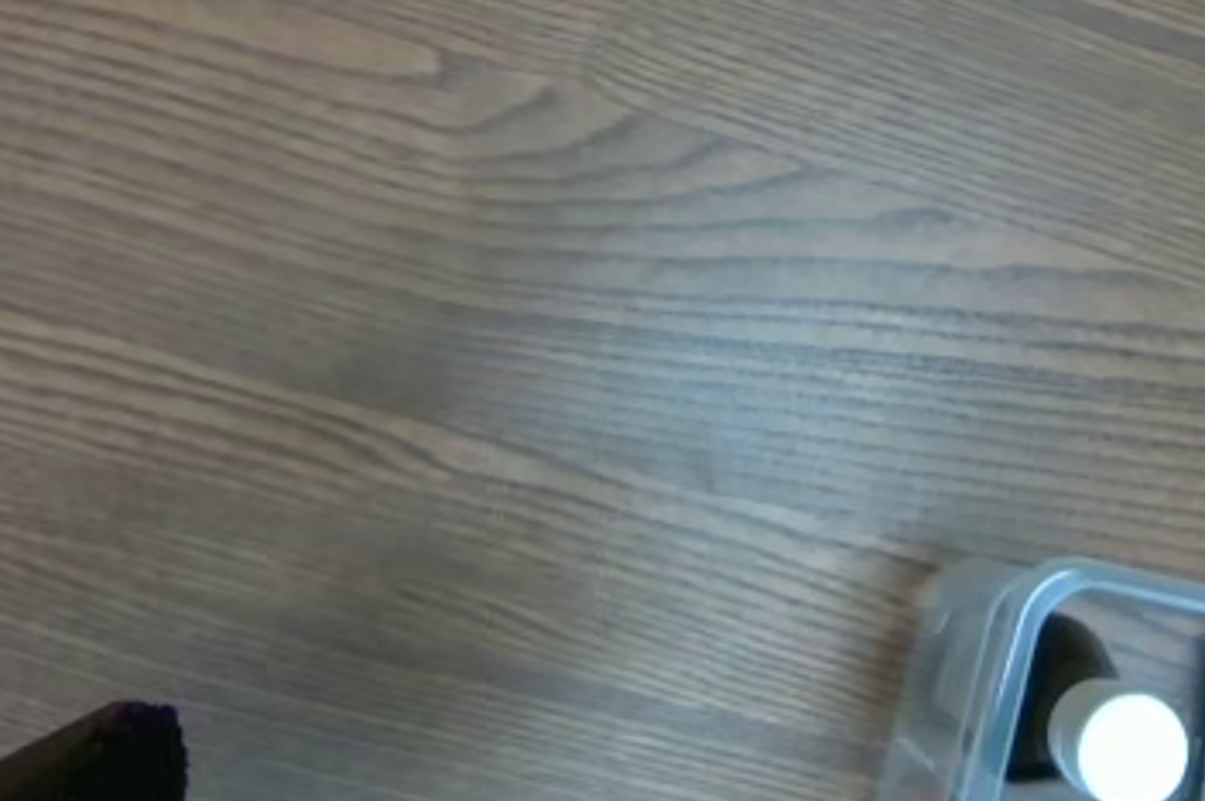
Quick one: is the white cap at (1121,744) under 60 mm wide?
Yes.
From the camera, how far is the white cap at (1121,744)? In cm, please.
28.0 cm.
